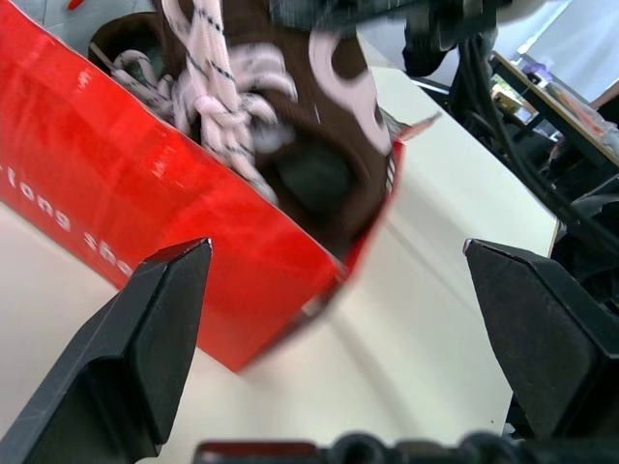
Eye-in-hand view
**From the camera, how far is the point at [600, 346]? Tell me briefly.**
Somewhere near 6.1 centimetres.

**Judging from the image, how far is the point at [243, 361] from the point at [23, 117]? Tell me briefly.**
roughly 12.0 centimetres

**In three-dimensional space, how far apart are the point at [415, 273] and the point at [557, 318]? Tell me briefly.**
Just about 20.4 centimetres.

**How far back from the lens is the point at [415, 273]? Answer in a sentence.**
That's 27.0 centimetres.

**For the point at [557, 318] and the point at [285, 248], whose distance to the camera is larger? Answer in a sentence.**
That's the point at [285, 248].

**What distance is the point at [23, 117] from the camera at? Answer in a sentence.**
The camera is 12.9 centimetres from the point at [23, 117].

